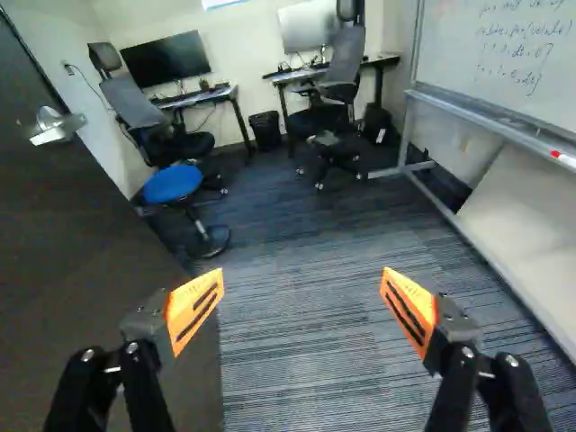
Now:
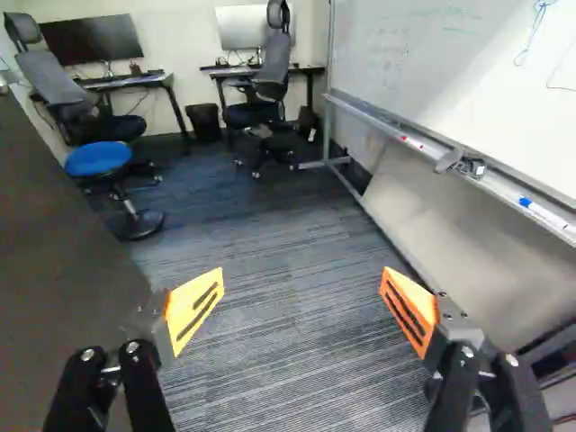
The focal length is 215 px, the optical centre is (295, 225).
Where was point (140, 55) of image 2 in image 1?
[208, 70]
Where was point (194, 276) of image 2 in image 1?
[260, 306]
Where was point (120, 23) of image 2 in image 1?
[189, 40]
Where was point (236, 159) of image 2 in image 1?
[297, 168]
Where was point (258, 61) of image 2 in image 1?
[322, 60]
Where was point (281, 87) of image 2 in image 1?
[352, 88]
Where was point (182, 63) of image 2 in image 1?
[245, 73]
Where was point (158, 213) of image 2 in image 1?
[225, 232]
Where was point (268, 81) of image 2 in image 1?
[338, 83]
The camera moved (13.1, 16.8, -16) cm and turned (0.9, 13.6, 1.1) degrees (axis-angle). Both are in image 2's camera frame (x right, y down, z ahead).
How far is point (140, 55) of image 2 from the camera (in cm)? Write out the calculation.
Same point in image 1: (208, 70)
Lens distortion: small
Corrected for the turn = (208, 70) rotated by (-0.9, -13.6, -1.1) degrees = (139, 56)
Shift in x = 139 - 140 = -1 px, too small to triangulate
Estimated depth ≈ 222.4 cm
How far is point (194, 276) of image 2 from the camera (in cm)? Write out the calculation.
Same point in image 1: (260, 306)
Lens distortion: small
Corrected for the turn = (260, 306) rotated by (-0.9, -13.6, -1.1) degrees = (206, 317)
Shift in y = 317 - 276 = 41 px
Pixels from centre = 317 - 225 = 92 px
Depth = (focal length * move down - pixels from centre * move ahead) / shift = (215 * 16.8 - 92 * (-16)) / 41 = (3612 - (-1472)) / 41 = 5084 / 41 = 124.0 cm
